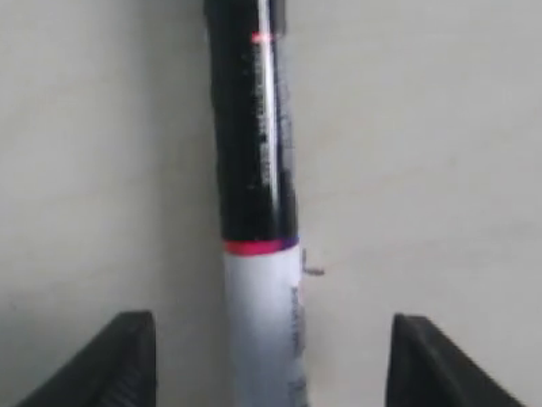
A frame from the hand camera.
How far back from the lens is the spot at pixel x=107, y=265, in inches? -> About 5.4 in.
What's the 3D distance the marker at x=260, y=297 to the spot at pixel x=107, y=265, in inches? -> About 1.5 in apart.
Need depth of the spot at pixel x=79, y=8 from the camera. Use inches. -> It's 5.0 in away.
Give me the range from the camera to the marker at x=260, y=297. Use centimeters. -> The depth is 11.6 cm.
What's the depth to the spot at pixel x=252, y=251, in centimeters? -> I'd say 11.5 cm.
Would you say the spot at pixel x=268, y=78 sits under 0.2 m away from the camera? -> yes
